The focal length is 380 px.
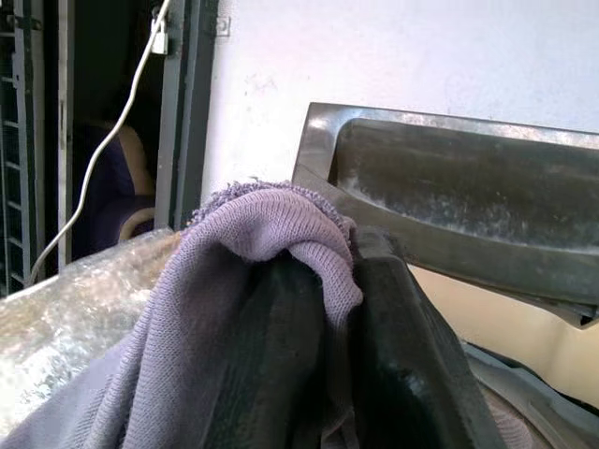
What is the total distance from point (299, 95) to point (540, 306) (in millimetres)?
521

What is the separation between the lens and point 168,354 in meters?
0.069

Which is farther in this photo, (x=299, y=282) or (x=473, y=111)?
(x=473, y=111)

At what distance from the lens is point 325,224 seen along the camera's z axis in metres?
0.072

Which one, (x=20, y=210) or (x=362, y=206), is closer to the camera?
(x=362, y=206)

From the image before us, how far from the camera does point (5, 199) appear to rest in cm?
133.0

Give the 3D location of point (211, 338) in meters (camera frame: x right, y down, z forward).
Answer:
(-0.017, 0.022, 0.073)

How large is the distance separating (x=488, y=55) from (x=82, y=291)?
58.7 cm

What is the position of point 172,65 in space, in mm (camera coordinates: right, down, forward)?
(-269, -323, 787)

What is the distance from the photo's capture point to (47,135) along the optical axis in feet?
4.393

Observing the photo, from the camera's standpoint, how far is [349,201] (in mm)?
487

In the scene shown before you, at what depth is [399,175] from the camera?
46.9 centimetres

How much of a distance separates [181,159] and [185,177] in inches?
1.58

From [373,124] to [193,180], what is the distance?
52.0 centimetres

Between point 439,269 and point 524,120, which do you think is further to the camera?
point 524,120

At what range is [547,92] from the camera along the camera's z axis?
20.56 inches

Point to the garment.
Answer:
(192, 313)

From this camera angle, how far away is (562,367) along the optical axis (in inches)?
15.08
